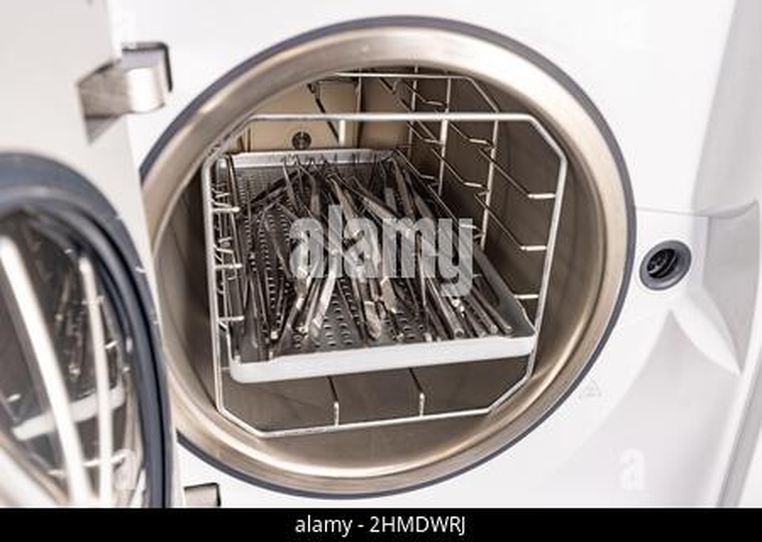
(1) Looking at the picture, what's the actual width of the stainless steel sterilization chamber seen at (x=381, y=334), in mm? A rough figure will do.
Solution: ~303 mm.
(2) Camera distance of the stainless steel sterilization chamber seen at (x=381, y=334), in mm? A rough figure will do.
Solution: ~728 mm.
